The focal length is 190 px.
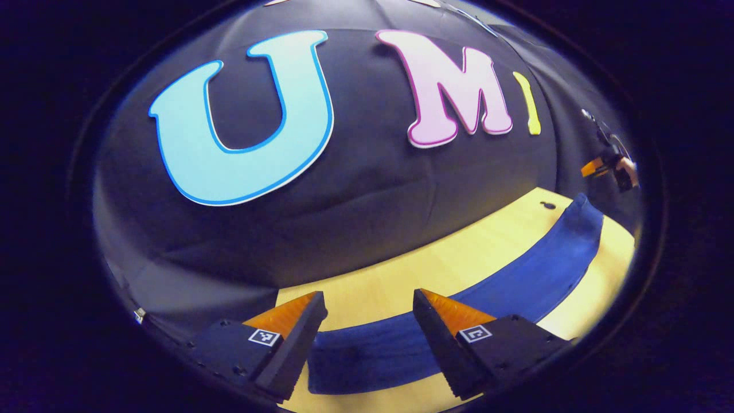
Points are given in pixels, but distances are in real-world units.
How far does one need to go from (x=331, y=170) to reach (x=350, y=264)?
290mm

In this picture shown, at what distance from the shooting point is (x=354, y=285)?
45.0cm

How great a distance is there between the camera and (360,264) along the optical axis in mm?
473

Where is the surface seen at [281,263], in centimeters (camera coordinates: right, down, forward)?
(-20.9, 14.7, 39.8)

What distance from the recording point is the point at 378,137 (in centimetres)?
29.7

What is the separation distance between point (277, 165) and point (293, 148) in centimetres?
4.1

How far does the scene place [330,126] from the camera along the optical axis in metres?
0.259

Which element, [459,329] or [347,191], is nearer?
[459,329]

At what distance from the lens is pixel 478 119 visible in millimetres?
314

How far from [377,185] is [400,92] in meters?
0.207

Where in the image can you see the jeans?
(516, 280)

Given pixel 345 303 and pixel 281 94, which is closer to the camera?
pixel 281 94

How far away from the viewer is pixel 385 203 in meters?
0.376

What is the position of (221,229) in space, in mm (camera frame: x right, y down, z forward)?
(-301, 45, 289)

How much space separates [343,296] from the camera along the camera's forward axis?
42.4 cm

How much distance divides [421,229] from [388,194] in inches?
6.24

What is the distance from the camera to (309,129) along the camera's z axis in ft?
0.826

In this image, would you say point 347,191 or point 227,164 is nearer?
point 227,164
